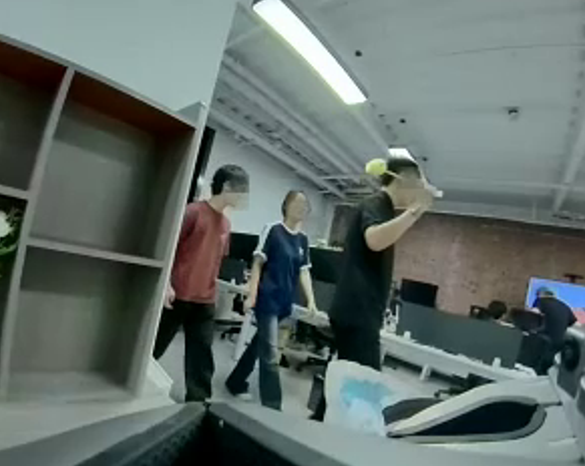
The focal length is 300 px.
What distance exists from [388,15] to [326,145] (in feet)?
7.680

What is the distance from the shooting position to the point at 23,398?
315 millimetres

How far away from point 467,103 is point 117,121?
3220 millimetres

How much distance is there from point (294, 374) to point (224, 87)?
127.23 inches

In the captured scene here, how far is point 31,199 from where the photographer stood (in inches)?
12.51

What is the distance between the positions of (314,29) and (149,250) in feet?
5.902

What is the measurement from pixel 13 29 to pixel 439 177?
5255 millimetres

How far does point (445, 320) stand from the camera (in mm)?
1976

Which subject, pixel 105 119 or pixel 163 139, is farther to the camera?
pixel 163 139

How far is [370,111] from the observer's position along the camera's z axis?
3343 mm

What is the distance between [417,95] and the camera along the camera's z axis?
114.26 inches

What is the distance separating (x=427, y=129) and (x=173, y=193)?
362.9cm

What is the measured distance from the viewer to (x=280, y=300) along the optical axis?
2.011 m

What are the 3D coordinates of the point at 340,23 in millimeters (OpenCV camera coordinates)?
(432, -1571, 2136)

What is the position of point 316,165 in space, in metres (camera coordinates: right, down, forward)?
(0.417, -1.115, 5.138)

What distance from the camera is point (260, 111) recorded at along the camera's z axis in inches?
144.90

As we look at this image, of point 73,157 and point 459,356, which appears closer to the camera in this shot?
point 73,157

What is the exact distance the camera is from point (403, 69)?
255.7cm

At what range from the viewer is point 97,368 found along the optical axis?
513 mm

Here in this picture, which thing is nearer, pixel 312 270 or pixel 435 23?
pixel 435 23

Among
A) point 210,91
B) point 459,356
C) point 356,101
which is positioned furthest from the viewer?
point 356,101

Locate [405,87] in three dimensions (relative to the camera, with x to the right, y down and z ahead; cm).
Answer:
(110.0, -135.9, 281.2)

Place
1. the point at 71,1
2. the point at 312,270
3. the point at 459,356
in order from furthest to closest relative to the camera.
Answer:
the point at 312,270 → the point at 459,356 → the point at 71,1
